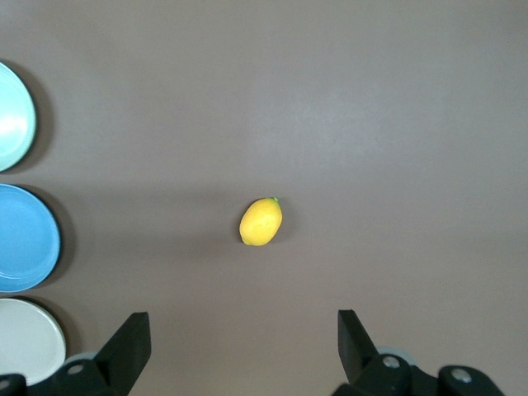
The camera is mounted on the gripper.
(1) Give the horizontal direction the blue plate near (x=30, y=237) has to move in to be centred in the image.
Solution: Right
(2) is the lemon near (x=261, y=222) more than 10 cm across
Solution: Nope
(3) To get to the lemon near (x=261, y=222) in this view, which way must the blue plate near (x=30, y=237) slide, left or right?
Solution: Right
